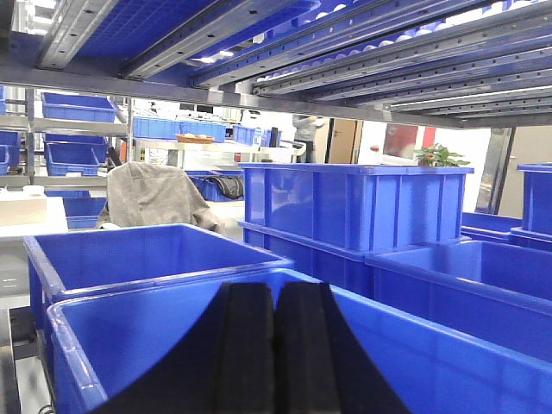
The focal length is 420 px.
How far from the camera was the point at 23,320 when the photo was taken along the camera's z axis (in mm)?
863

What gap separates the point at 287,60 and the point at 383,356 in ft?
1.548

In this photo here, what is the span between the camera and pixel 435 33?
634 mm

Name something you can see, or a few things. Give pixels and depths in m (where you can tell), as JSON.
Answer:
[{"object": "tall stacked bin", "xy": [354, 208], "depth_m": 0.773}, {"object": "plant", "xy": [438, 156]}]

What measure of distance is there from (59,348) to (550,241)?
96.0cm

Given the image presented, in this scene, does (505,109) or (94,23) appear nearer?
(94,23)

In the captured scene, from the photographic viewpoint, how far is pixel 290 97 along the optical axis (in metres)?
1.059

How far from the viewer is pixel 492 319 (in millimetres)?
548

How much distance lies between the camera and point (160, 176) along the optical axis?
192.8cm

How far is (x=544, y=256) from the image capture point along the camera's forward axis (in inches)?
30.88

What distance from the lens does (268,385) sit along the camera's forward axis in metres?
0.076

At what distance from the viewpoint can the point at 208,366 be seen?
80mm

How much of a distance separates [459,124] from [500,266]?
69.1cm

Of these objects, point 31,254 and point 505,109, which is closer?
point 31,254

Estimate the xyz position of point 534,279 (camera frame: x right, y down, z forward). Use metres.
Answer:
(0.496, 0.171, 0.794)

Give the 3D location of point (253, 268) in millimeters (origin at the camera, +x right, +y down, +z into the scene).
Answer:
(-21, 119, 618)

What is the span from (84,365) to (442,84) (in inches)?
34.38

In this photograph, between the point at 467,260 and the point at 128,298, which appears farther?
the point at 467,260
